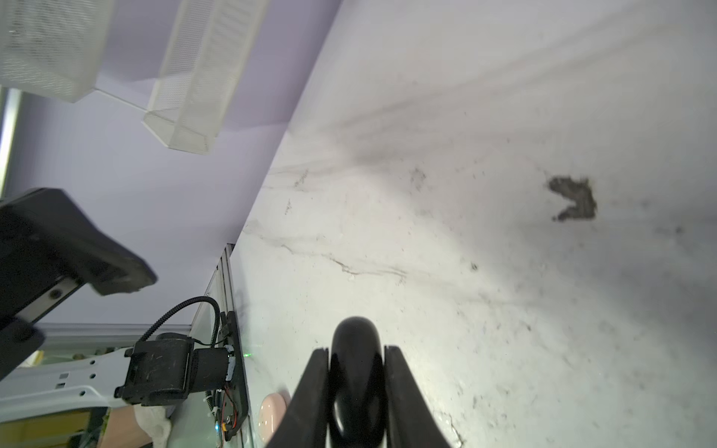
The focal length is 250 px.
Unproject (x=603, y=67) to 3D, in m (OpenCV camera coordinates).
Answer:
(0.160, -0.090, 0.160)

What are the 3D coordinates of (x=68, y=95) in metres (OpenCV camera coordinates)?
(-0.387, -0.155, 0.339)

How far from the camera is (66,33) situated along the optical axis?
0.32 m

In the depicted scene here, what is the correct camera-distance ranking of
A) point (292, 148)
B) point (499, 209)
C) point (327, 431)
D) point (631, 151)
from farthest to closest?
point (292, 148), point (499, 209), point (631, 151), point (327, 431)

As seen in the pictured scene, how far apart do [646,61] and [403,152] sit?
0.17 metres

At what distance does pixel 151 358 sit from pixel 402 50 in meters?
0.53

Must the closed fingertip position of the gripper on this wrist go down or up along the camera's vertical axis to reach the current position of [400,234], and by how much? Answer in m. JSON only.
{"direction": "up", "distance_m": 0.037}

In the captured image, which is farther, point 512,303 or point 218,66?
point 218,66

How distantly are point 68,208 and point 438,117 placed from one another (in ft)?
0.92

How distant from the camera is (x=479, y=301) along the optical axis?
0.594ft

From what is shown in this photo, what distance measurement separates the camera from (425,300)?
0.21m

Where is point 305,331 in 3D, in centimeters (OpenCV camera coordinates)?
(-6.3, 13.6, 32.6)

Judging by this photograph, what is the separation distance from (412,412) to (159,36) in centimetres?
60.9

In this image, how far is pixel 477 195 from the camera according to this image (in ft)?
0.66

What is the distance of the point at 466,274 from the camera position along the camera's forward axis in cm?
19.3

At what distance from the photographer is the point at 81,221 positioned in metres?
0.14

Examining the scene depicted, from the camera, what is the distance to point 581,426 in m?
0.13

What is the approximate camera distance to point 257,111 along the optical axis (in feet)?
1.84

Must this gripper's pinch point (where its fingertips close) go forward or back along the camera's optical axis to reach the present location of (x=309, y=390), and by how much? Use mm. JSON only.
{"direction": "back", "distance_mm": 24}

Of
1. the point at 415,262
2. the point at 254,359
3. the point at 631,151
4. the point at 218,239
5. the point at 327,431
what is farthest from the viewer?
the point at 218,239

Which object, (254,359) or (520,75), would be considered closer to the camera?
(520,75)

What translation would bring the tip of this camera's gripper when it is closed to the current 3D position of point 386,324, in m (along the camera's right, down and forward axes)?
(0.030, 0.042, 0.140)

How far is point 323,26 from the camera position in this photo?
1.763 feet

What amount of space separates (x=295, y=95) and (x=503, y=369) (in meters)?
0.59

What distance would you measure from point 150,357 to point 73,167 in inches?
14.65

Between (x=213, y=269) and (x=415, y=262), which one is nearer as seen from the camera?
(x=415, y=262)

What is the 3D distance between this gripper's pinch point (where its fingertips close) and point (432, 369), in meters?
0.13
